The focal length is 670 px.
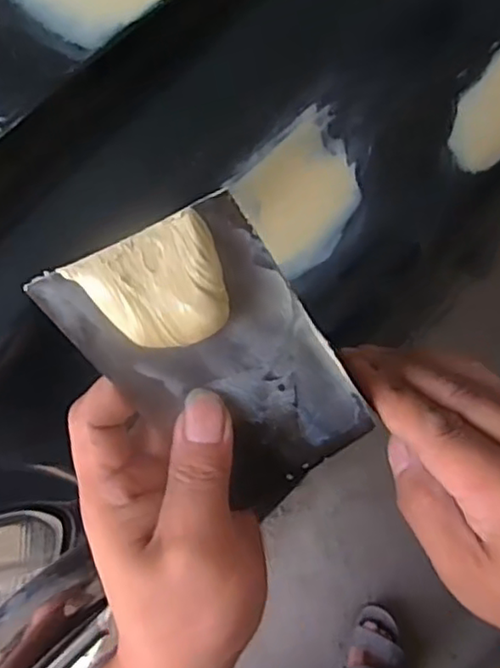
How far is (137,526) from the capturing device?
0.246 metres

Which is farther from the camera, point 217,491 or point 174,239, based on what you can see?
point 217,491

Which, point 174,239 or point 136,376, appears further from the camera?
point 136,376

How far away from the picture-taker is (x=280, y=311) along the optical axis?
24.8 cm

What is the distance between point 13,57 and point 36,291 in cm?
21.3

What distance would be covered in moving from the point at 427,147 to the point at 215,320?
14.07 inches

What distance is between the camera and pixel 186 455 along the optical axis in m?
0.252

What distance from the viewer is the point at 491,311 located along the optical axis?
2.516m

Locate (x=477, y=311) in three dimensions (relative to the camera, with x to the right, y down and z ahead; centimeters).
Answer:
(85.0, -7.8, 255.7)

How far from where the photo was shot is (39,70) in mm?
367

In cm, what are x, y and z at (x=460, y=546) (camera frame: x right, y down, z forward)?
(7.9, 8.1, 25.4)

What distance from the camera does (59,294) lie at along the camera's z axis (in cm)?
22.2

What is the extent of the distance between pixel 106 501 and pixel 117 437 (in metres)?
0.024

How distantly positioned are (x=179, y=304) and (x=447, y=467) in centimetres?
11.4

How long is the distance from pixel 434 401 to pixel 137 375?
11.4 cm

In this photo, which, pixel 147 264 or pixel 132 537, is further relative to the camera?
pixel 132 537

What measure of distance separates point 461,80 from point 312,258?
192mm

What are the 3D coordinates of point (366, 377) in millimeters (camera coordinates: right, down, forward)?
(45, 18, 264)

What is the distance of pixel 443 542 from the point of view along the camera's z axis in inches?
10.15

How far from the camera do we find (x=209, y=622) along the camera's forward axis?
0.768ft

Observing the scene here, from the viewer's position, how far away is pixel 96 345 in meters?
0.234
